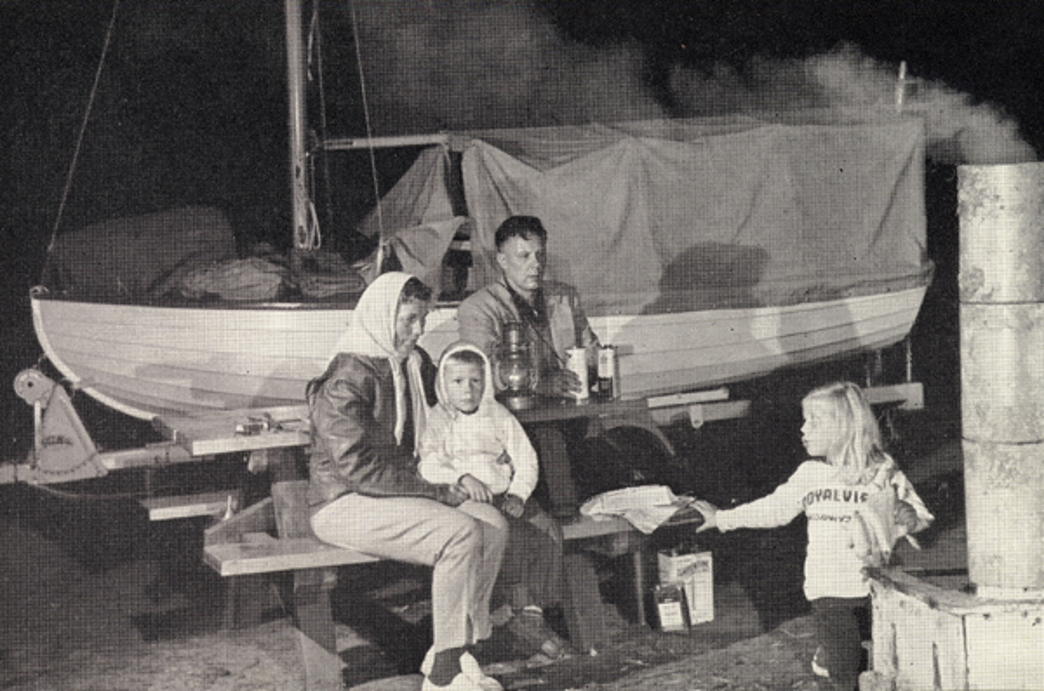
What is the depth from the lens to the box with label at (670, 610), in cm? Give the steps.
Edges: (668, 583), (675, 633)
Actual size across the view ~ 23.1 cm
Size in pixels = sqrt((675 - 668)**2 + (633 - 583)**2) = 50 px
Focal length ~ 1350 px
Distance = focal length * actual size / size in pixels = 1350 * 23.1 / 50 = 623.7 cm
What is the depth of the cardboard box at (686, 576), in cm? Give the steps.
Edges: (692, 552), (692, 625)
Actual size across the view ~ 33.6 cm
Size in pixels = 625 - 552 = 73 px
Distance = focal length * actual size / size in pixels = 1350 * 33.6 / 73 = 621.4 cm
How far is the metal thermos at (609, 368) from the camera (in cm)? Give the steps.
Edges: (608, 344), (607, 399)
Actual size across the view ~ 26.7 cm
Size in pixels = sqrt((608 - 607)**2 + (399 - 344)**2) = 55 px
Distance = focal length * actual size / size in pixels = 1350 * 26.7 / 55 = 655.4 cm
